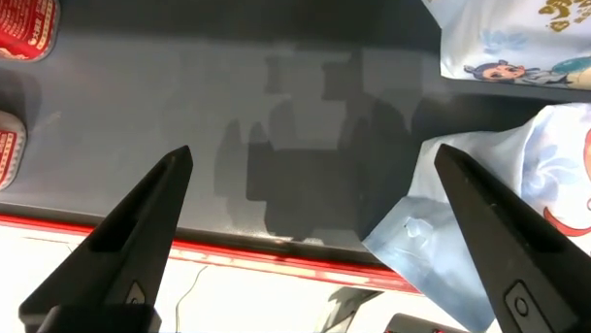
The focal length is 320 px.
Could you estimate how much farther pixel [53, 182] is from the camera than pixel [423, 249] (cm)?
7.8 cm.
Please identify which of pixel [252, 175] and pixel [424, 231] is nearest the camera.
Pixel [424, 231].
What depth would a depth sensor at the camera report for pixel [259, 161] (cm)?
20.4 cm.
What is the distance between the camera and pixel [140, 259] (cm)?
8.6 cm.
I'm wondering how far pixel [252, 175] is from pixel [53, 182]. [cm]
13.4 cm.
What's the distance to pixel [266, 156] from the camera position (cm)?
20.4 cm.
